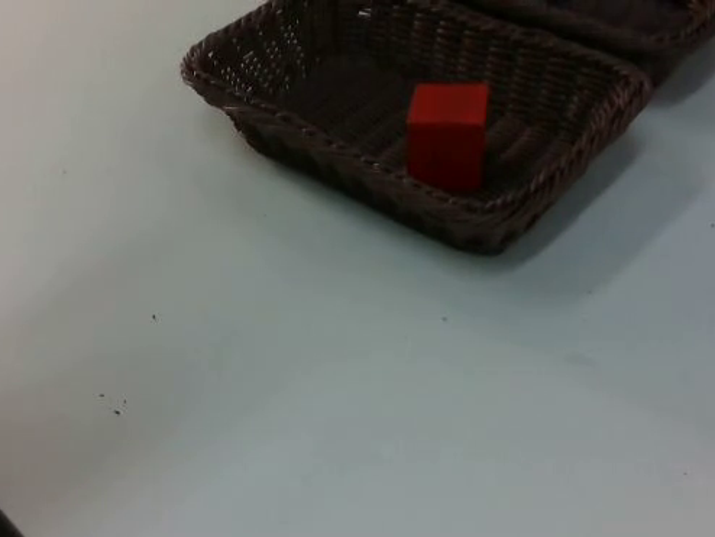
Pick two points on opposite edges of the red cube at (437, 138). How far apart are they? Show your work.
Actual span: about 4.8 cm
Endpoints: (407, 138), (484, 138)
Apparent span = 484 - 407 = 77 px
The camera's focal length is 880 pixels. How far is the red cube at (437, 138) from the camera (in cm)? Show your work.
Depth = focal length * actual span / apparent span = 880 * 4.8 / 77 = 54.9 cm
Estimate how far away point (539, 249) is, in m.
0.572
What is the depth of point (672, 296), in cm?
53.7
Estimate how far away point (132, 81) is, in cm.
74.2
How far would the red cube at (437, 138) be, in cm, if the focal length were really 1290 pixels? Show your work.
Depth = focal length * actual span / apparent span = 1290 * 4.8 / 77 = 80.4 cm
